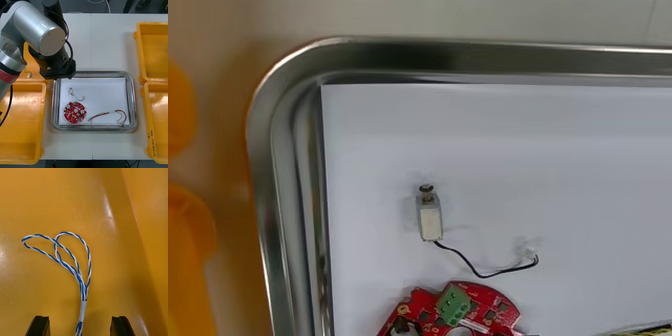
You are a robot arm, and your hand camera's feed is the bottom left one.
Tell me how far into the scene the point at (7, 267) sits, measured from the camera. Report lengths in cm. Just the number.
11.6

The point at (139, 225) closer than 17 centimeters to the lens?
Yes

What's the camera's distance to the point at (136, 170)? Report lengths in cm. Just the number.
10.1

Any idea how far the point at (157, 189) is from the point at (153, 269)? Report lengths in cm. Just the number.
6.4

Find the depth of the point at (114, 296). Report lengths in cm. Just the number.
12.3

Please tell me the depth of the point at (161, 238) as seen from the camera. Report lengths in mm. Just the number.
99

